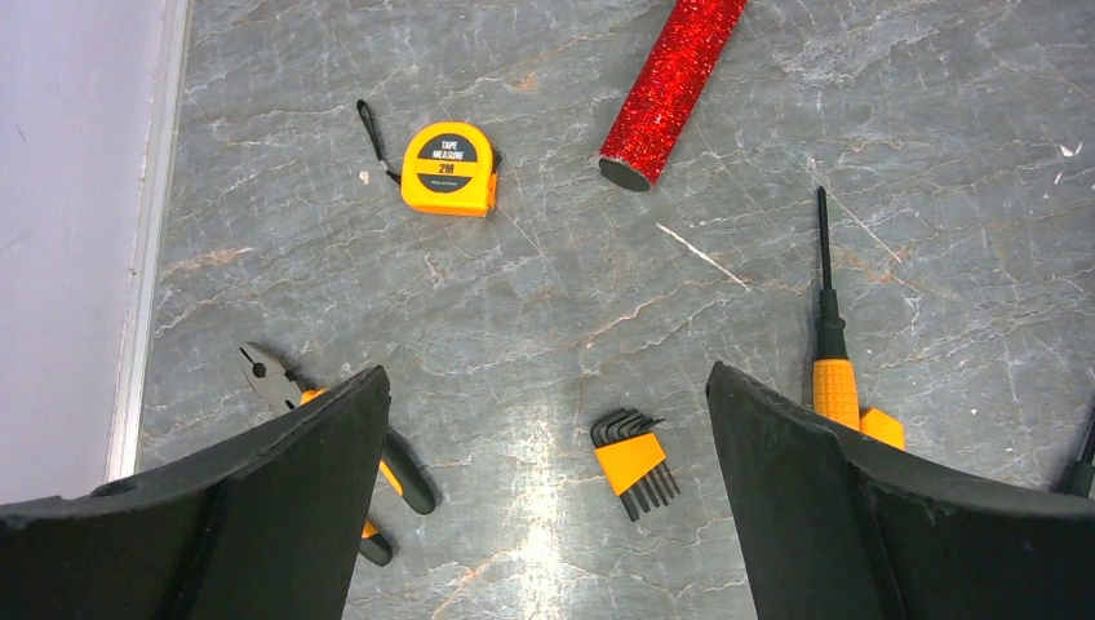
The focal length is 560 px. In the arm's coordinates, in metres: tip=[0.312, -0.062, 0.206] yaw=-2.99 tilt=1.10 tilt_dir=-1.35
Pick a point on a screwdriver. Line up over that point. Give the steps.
Screwdriver: pixel (828, 339)
Where the gripper would land: (594, 409)
Offset right in the image ~ 0.133 m
Offset up in the image ~ 0.037 m
Image right, in the arm's axes = (cos(yaw), sin(yaw)) = (cos(-2.99), sin(-2.99)) = (-0.989, -0.151)
Image up, in the arm's axes = (-sin(yaw), cos(yaw)) = (0.151, -0.989)
Move = offset right * image right + offset up * image up = 0.133 * (-0.989, -0.151) + 0.037 * (0.151, -0.989) = (-0.126, -0.057) m
Goal = tip + move = (0.312, -0.062) + (-0.126, -0.057) = (0.186, -0.119) m
Length of the move = sqrt((-0.126)**2 + (-0.057)**2) = 0.138 m
Already lined up (within 0.02 m)? 0.138 >= 0.02, so no
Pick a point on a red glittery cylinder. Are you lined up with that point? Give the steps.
Red glittery cylinder: pixel (672, 76)
Where the gripper would land: (594, 409)
Offset right in the image ~ 0.051 m
Offset up in the image ~ 0.191 m
Image right, in the arm's axes = (cos(yaw), sin(yaw)) = (cos(-2.99), sin(-2.99)) = (-0.989, -0.151)
Image up, in the arm's axes = (-sin(yaw), cos(yaw)) = (0.151, -0.989)
Move = offset right * image right + offset up * image up = 0.051 * (-0.989, -0.151) + 0.191 * (0.151, -0.989) = (-0.022, -0.197) m
Goal = tip + move = (0.312, -0.062) + (-0.022, -0.197) = (0.290, -0.259) m
Length of the move = sqrt((-0.022)**2 + (-0.197)**2) = 0.198 m
Lined up (within 0.02 m)? 0.198 >= 0.02, so no
